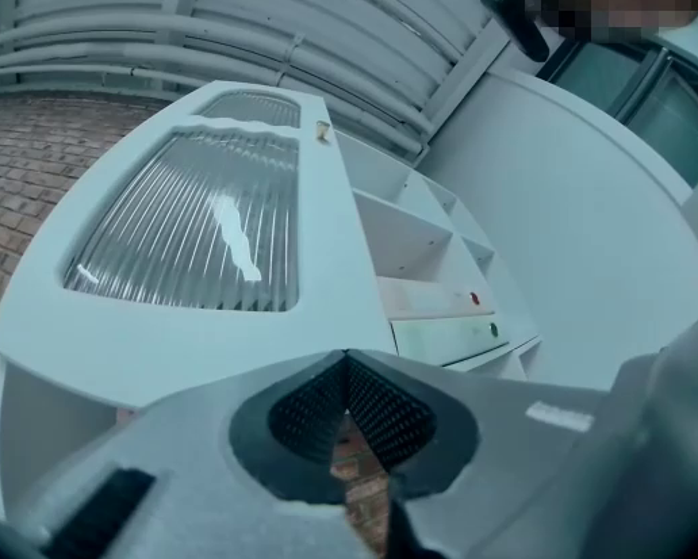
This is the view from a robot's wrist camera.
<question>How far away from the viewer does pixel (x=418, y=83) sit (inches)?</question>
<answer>42.1 inches.</answer>
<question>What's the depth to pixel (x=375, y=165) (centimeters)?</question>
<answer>That's 62.9 centimeters.</answer>
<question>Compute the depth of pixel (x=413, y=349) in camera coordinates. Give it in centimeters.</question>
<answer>It's 21.9 centimeters away.</answer>
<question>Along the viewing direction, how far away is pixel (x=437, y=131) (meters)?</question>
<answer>The depth is 1.273 meters.</answer>
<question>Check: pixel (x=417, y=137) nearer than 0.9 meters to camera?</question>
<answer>No.</answer>
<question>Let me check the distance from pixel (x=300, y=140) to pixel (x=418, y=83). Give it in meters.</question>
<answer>My estimate is 1.625 meters.</answer>
